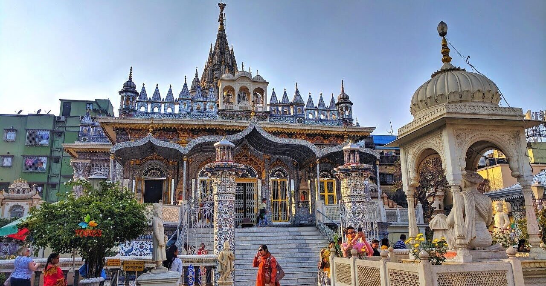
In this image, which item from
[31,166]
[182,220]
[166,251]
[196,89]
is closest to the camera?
[166,251]

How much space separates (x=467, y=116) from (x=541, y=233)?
2.70 meters

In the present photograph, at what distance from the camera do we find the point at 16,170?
3456 cm

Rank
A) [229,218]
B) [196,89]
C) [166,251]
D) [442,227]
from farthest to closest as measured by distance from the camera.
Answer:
[196,89] > [229,218] > [166,251] > [442,227]

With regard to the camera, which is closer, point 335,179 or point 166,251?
point 166,251

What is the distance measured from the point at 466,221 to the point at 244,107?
49.0 feet

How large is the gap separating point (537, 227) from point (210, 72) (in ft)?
94.7

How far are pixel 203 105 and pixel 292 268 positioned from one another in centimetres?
1013

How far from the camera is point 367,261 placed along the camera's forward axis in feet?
18.3

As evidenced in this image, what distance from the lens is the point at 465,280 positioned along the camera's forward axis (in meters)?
4.44

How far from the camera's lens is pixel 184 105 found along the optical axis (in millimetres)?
18859

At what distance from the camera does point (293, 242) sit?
1338cm

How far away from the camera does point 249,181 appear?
1917cm

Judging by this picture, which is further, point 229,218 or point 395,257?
point 229,218

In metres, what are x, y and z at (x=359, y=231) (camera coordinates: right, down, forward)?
(1.76, 1.80, 7.82)

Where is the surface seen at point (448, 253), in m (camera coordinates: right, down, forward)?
(2.70, 1.70, 5.96)

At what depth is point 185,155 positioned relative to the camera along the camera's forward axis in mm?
16500

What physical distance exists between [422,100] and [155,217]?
525 cm

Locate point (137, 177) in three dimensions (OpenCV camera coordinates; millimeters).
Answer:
(-6436, 1647, 18297)

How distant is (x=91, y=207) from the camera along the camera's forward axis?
742cm

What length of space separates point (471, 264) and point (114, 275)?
7071mm

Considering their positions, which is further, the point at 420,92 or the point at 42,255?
the point at 42,255

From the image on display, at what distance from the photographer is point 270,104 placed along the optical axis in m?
20.1
